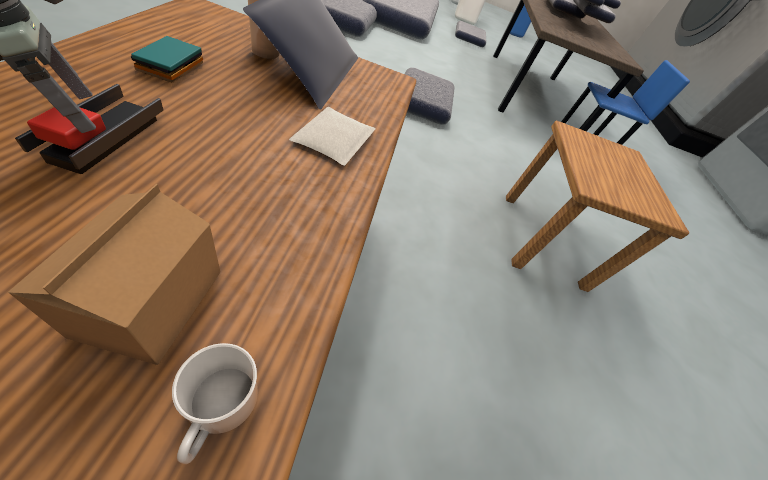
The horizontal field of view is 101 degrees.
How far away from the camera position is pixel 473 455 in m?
1.205

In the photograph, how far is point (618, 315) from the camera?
1868 millimetres

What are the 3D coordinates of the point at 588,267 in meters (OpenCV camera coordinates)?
(1.323, 0.178, 2.068)

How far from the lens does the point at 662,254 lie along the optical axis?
238.8cm

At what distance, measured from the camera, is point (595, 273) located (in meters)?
1.830

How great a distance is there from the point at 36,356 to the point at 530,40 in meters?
6.701

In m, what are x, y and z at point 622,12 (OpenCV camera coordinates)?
(4.490, -4.283, 6.020)

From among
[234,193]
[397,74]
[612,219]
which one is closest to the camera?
[234,193]

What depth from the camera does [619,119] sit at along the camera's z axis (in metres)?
4.038

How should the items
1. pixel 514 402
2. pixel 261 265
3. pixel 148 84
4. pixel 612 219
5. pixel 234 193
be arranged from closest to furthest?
pixel 261 265
pixel 234 193
pixel 148 84
pixel 514 402
pixel 612 219

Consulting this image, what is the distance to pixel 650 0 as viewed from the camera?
5825 millimetres

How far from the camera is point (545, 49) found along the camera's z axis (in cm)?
523.9

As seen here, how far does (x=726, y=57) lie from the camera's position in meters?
3.657

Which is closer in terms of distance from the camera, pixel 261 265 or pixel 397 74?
pixel 261 265

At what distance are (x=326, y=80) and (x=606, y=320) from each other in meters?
1.916

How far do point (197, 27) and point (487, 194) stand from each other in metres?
1.859

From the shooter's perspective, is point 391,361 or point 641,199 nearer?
point 391,361

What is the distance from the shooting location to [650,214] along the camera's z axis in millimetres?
1474

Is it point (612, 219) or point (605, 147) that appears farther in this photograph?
point (612, 219)

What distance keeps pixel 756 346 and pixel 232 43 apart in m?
3.295

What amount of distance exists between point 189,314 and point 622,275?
8.121ft

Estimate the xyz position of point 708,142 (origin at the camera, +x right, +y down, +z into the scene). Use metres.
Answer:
(3.874, -1.164, 3.817)

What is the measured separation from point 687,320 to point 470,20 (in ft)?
15.955
